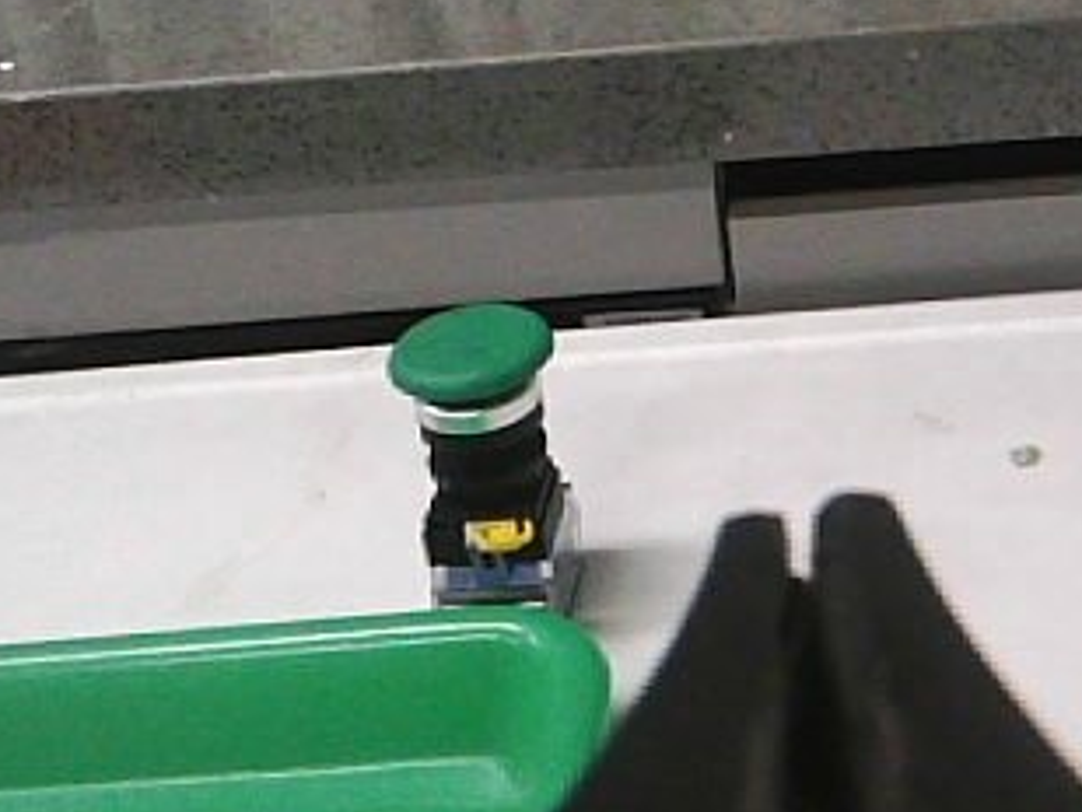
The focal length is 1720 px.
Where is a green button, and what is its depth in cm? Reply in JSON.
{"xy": [470, 358], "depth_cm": 39.3}
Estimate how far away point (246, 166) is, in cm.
53.1
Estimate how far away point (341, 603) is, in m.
0.443
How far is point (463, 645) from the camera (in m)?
0.383
